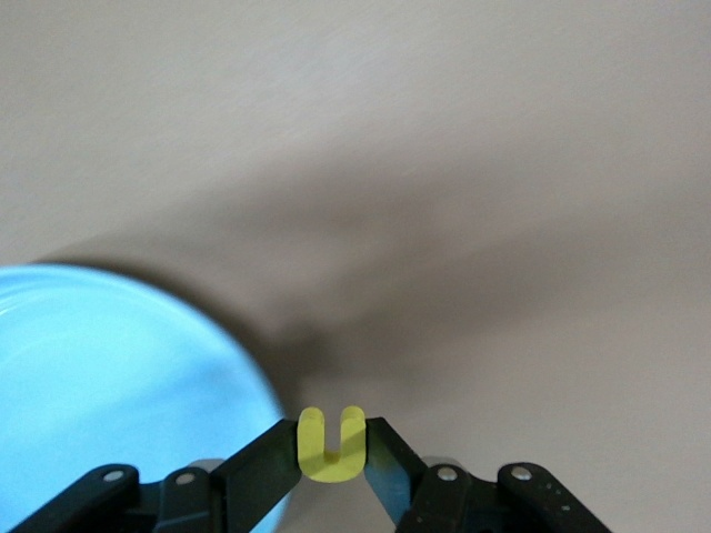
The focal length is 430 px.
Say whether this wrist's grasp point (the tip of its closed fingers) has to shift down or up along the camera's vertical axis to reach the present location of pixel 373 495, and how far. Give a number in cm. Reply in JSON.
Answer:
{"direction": "down", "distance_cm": 6.6}

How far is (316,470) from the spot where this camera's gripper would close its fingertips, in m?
0.026

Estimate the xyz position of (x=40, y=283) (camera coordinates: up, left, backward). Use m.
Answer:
(-0.005, 0.139, -0.186)

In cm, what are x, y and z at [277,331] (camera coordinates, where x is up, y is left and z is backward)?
(-3.0, 4.0, -21.2)

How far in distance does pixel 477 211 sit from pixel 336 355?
9.9cm

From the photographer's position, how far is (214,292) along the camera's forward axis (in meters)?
0.205

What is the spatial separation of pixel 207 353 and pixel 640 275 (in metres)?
0.220

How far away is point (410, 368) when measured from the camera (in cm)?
22.4

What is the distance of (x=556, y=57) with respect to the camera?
0.607ft

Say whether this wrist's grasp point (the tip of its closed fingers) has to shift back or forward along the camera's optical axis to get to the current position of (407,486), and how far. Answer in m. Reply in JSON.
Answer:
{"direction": "back", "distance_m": 0.056}

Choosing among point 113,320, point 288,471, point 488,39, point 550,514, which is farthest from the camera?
point 113,320

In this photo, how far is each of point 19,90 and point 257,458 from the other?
17.6cm

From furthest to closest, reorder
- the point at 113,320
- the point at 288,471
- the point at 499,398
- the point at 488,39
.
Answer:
1. the point at 499,398
2. the point at 113,320
3. the point at 488,39
4. the point at 288,471

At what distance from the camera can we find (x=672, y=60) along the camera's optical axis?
0.619 ft

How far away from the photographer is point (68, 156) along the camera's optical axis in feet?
0.600

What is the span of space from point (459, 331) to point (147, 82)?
18.2cm

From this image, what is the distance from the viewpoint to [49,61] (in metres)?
0.172

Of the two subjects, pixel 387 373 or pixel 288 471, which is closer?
pixel 288 471

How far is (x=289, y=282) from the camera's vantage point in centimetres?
20.6

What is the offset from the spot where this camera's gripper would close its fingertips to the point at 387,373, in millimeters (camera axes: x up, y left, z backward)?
(9, -25, -60)

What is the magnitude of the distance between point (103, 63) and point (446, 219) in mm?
159

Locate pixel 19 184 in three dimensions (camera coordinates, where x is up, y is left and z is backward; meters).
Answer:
(0.038, 0.147, -0.185)

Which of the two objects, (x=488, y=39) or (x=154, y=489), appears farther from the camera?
(x=488, y=39)

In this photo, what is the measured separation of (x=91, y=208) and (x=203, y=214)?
4.9 centimetres

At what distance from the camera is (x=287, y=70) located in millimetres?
179

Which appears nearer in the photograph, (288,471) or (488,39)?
(288,471)

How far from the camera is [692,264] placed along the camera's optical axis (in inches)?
8.58
